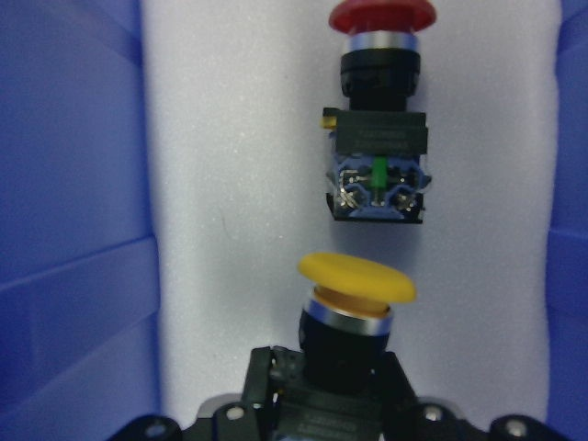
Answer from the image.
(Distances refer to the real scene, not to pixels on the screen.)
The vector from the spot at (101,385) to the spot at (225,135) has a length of 0.11m.
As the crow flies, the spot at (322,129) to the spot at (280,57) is 0.03m.
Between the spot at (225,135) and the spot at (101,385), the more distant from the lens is the spot at (225,135).
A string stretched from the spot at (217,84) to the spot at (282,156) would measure 0.04m.
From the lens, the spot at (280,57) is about 0.18m away.
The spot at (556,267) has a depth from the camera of 0.17m.
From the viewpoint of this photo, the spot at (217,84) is 0.18m away.
